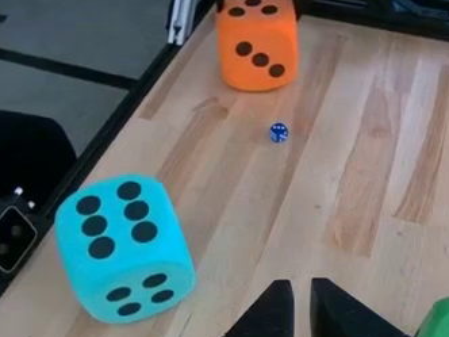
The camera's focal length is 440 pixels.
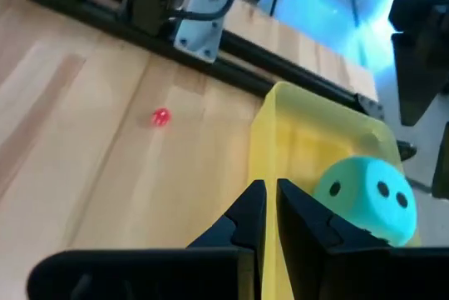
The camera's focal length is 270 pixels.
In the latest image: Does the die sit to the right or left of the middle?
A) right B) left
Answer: A
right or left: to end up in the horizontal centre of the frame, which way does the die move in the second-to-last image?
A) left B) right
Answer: B
